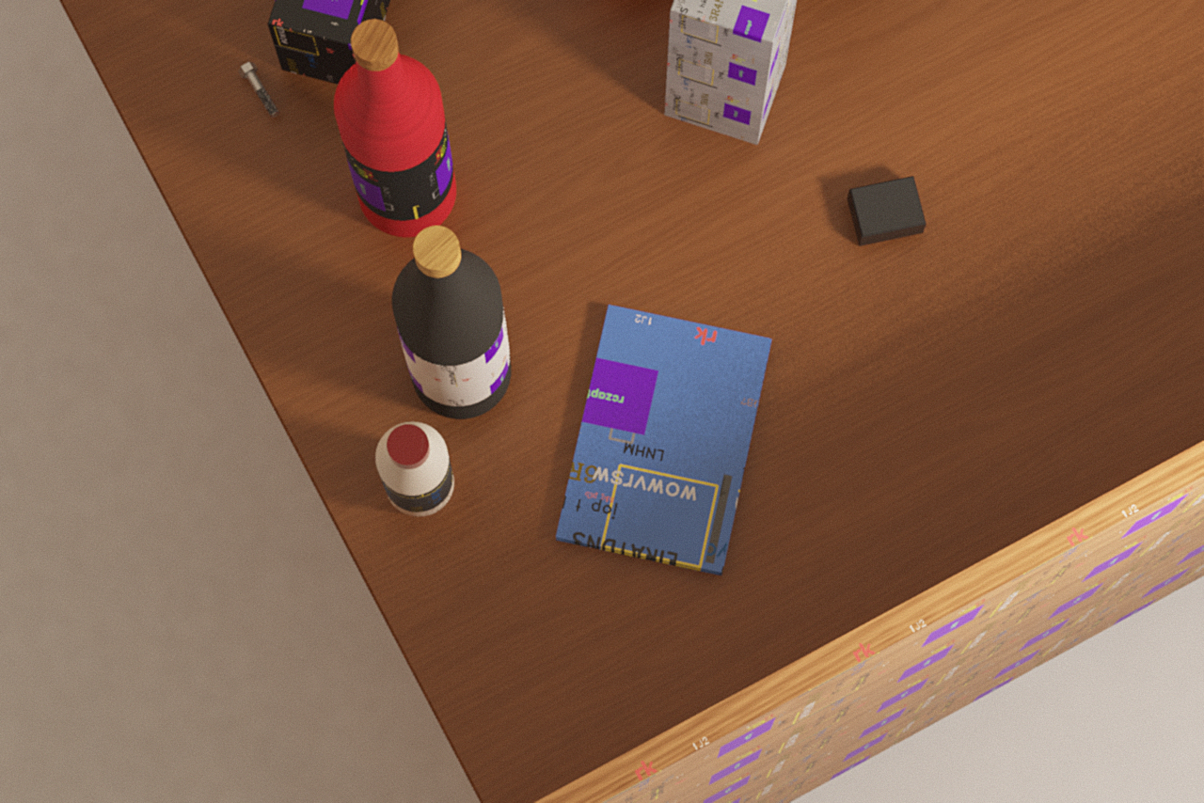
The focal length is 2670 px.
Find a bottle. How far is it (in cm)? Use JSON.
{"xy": [451, 326], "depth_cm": 181.1}
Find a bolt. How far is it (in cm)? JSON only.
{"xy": [258, 86], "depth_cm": 206.9}
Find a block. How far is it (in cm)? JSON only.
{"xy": [886, 211], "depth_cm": 202.8}
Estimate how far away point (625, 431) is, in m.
1.997
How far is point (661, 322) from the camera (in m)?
2.018
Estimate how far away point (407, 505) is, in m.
1.958
